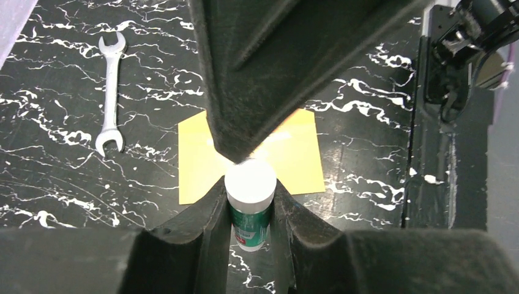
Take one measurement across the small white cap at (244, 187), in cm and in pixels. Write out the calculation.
Actual size ≈ 2.0 cm
Edge pixels: (227, 191), (276, 180)
Apparent size = sqrt((276 - 227)^2 + (191 - 180)^2) = 50 px
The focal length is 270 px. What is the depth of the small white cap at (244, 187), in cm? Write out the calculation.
Distance from the camera = focal length * actual size / apparent size = 270 * 2.0 / 50 = 10.8 cm
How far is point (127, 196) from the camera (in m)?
0.399
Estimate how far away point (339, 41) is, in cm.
7.3
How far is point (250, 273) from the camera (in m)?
0.373
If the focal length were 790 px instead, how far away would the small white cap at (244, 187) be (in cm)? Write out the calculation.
Distance from the camera = focal length * actual size / apparent size = 790 * 2.0 / 50 = 31.6 cm
